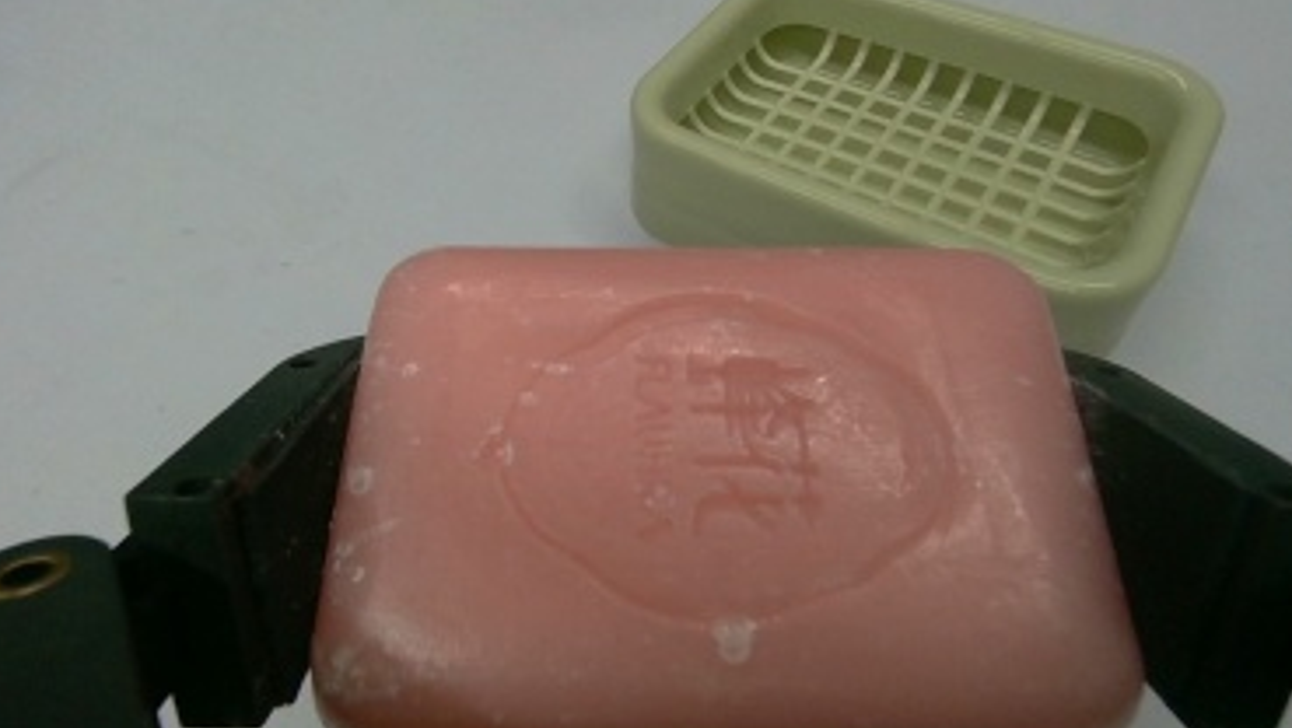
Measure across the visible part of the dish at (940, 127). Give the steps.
True span ≈ 12.1 cm
Opposite edges: (642, 77), (1180, 219)
Apparent span = √((1180 − 642)² + (219 − 77)²) = 556 px
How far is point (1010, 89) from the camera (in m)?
0.20
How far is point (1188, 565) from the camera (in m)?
0.07
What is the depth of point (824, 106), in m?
0.20
